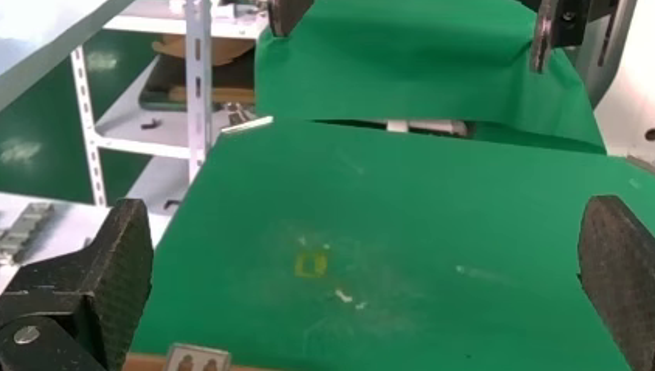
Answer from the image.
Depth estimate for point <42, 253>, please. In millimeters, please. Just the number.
853
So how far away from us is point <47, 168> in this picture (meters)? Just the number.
2.052
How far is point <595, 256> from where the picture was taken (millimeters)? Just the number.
152
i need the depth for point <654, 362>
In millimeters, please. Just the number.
125
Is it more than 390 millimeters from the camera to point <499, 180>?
yes
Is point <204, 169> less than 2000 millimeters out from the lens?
yes
